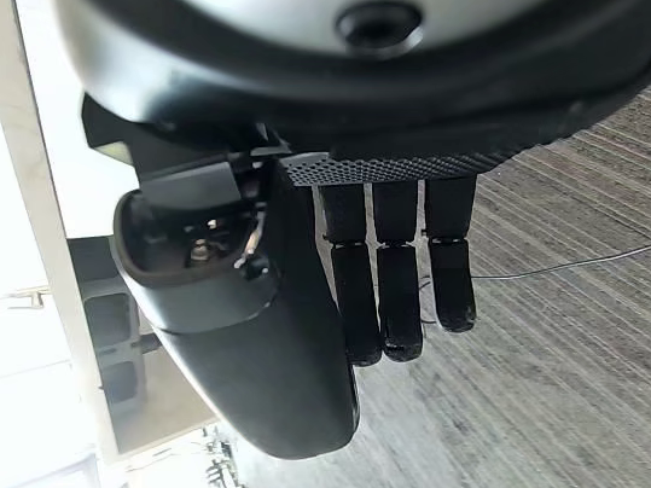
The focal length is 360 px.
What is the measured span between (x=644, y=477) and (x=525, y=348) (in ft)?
0.81

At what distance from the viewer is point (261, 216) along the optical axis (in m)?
0.06

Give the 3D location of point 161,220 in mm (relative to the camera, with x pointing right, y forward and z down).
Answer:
(-29, 67, -4)

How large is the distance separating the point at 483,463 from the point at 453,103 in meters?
0.91

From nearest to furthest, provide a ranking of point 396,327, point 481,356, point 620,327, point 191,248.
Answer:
point 191,248 → point 396,327 → point 620,327 → point 481,356

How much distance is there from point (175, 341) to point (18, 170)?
837mm

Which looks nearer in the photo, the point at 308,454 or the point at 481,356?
the point at 308,454

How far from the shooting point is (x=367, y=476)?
111.0cm

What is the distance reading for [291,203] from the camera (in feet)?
0.24

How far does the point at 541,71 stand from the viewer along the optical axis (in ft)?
0.16

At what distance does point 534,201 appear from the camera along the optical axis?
0.61 meters

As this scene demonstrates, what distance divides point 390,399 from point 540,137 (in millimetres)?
1026

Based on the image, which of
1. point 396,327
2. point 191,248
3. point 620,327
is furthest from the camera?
point 620,327

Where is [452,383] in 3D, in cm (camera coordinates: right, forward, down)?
(28.8, 79.0, 31.8)

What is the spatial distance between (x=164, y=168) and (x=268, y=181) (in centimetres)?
1.7

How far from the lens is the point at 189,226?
0.07m

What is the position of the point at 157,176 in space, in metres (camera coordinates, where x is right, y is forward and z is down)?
(-0.028, 0.063, -0.011)

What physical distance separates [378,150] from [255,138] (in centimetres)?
2.2

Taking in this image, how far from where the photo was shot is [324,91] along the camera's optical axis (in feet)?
0.17

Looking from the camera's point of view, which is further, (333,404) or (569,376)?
(569,376)

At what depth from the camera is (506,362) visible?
0.68 meters

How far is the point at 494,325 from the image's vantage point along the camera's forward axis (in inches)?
27.09
